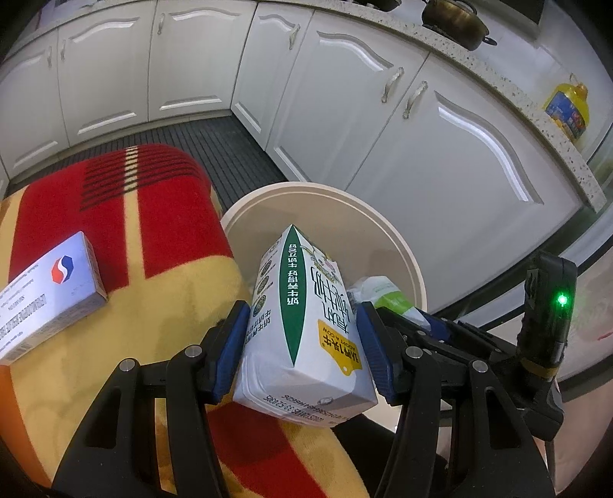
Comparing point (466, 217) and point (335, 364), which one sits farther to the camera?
point (466, 217)

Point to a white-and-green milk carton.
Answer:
(307, 326)

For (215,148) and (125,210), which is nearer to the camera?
(125,210)

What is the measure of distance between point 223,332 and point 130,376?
43mm

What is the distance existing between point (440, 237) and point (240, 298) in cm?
51.1

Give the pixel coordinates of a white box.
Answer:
(46, 303)

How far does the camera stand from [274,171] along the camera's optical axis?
3.203 ft

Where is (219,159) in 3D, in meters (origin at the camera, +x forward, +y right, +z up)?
(0.938, -0.367, 0.398)

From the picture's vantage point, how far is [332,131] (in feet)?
2.12

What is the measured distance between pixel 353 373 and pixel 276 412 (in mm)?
36

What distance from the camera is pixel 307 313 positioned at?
9.2cm

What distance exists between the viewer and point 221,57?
31.81 inches

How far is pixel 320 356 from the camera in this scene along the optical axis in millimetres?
83

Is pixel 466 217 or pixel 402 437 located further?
pixel 466 217

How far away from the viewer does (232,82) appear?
973 mm

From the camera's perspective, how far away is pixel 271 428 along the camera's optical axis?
98 millimetres

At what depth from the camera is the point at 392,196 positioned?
569 millimetres

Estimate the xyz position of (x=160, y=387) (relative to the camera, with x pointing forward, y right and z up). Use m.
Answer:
(0.060, -0.049, -0.047)

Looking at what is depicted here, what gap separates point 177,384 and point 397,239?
0.32 m

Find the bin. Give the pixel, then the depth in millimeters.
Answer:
(402, 245), 316 millimeters
